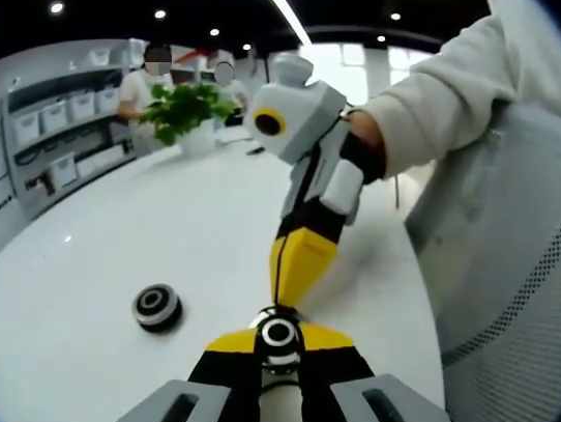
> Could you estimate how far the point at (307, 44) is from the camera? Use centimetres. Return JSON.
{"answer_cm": 404.6}
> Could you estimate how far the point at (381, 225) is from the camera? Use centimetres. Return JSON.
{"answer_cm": 24.7}
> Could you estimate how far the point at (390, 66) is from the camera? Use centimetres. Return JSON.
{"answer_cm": 386.8}
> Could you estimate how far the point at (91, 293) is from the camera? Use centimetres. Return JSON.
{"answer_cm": 16.6}
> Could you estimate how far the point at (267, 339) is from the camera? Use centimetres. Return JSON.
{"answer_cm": 10.5}
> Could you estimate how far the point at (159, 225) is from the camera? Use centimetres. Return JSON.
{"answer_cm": 29.6}
